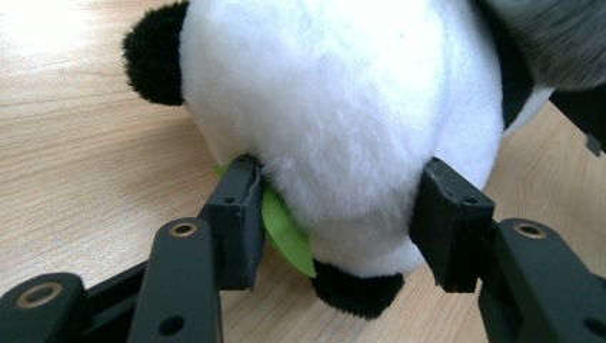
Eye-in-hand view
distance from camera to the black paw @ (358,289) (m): 0.121
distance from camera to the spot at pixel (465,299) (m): 0.176
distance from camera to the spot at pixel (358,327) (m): 0.139
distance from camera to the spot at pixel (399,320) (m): 0.151
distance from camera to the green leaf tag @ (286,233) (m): 0.092
